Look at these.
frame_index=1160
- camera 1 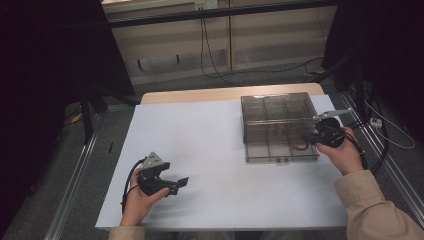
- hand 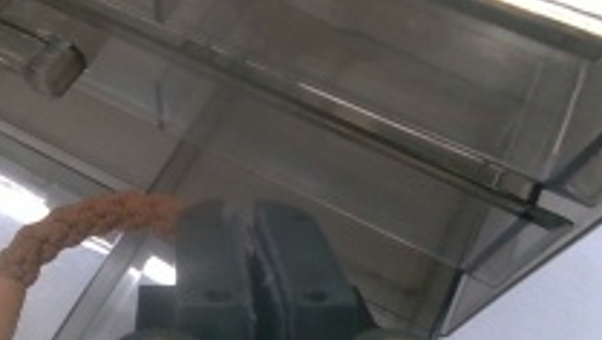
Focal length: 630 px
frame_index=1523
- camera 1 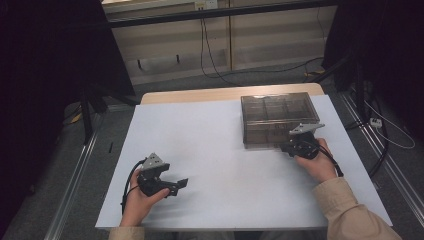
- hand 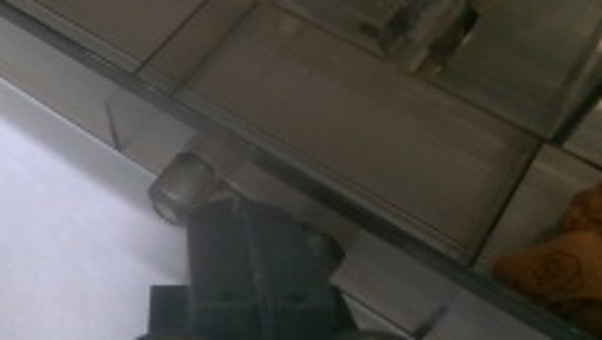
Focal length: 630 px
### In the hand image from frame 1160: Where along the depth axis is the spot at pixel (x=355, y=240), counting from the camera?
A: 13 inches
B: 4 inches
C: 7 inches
C

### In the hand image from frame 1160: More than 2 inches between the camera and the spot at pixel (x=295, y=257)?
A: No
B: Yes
B

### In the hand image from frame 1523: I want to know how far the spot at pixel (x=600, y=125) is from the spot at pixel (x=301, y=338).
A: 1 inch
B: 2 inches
B

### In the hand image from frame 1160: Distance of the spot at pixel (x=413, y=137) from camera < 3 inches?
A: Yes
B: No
B

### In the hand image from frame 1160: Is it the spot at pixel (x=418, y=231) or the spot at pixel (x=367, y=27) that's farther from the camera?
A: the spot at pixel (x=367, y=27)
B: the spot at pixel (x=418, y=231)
B

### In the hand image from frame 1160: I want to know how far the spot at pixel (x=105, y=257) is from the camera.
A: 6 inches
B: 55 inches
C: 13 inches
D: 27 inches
A

